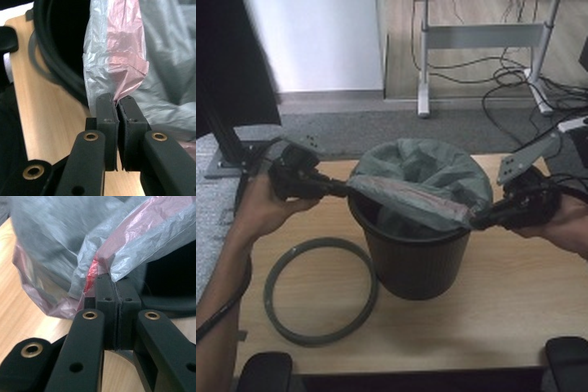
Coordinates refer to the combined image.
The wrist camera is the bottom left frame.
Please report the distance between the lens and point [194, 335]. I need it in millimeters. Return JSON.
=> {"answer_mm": 378}
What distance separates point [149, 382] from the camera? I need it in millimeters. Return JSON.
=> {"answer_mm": 68}
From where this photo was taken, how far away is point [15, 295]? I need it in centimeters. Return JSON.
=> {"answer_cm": 39.5}
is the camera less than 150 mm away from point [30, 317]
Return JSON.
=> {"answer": false}
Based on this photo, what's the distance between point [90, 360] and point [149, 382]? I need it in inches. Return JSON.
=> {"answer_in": 1.2}
